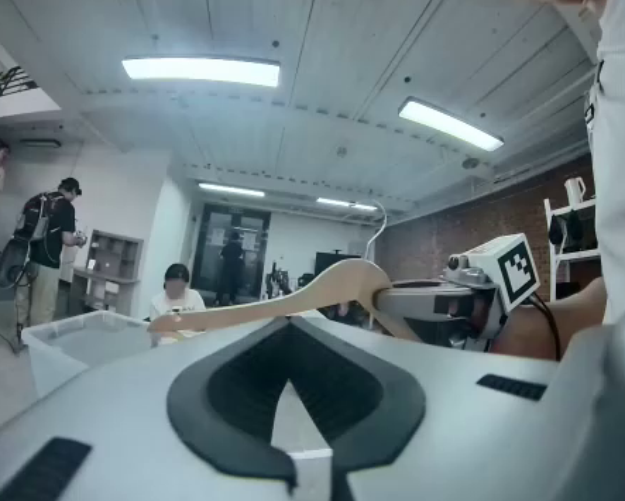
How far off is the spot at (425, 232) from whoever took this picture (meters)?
4.22 meters
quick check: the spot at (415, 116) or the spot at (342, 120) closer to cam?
the spot at (415, 116)
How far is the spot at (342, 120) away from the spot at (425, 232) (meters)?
3.08 meters
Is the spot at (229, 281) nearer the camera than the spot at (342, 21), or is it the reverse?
the spot at (342, 21)
